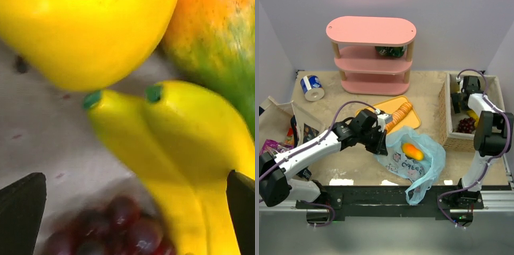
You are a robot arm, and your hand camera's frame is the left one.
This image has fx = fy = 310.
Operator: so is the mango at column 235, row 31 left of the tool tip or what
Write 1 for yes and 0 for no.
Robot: 0
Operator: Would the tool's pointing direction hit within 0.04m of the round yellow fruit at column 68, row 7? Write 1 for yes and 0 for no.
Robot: 0
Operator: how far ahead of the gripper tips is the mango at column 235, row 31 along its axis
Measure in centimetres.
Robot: 4.0cm.
